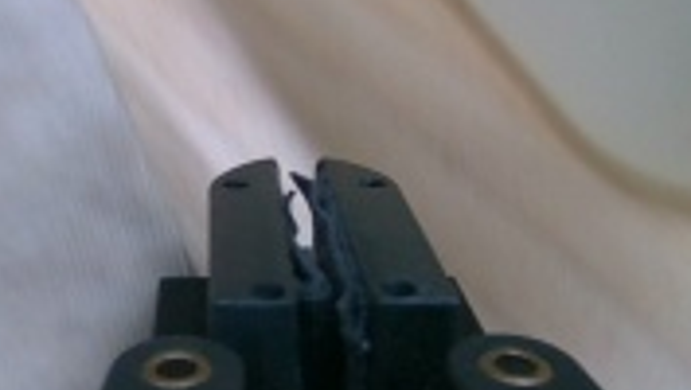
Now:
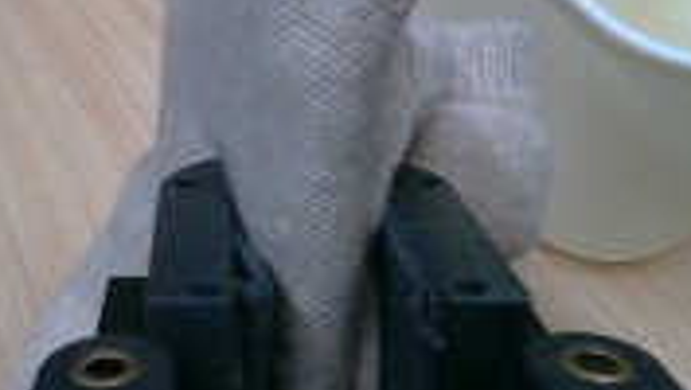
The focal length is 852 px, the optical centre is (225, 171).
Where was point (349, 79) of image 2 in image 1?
moved
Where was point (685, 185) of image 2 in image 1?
out of view
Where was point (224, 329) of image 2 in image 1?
on the gripper
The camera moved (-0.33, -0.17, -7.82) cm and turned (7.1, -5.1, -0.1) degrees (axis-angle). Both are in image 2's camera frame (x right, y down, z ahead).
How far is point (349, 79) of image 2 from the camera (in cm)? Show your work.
Same point in image 1: it moved, so can't triangulate
Estimated depth ≈ 8.2 cm
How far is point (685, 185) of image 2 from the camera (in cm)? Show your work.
Same point in image 1: out of view, so can't triangulate
Estimated depth ≈ 16.9 cm
